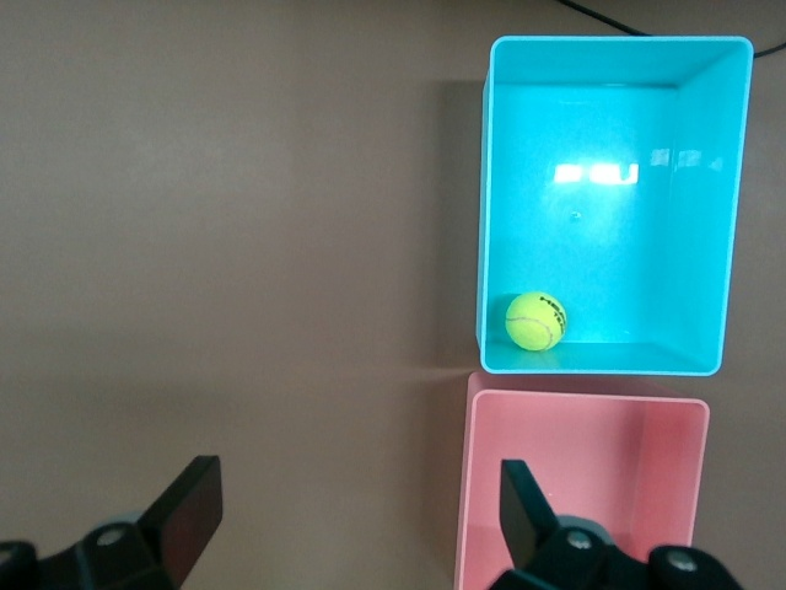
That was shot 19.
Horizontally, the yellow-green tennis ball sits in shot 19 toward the right.
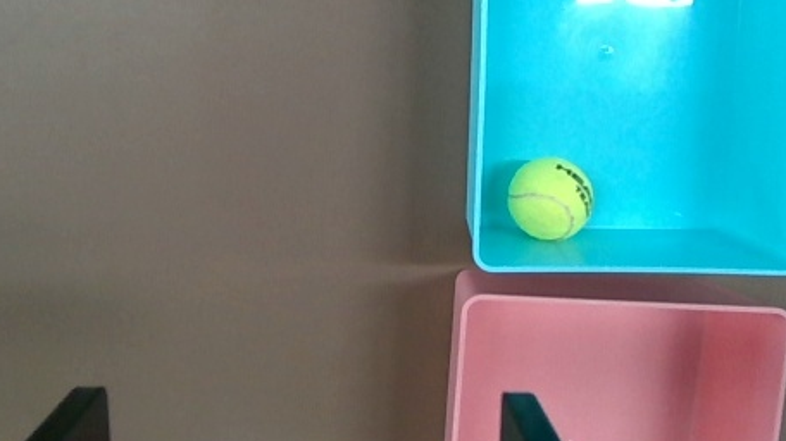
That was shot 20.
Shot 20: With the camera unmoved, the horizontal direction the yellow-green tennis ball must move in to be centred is left.
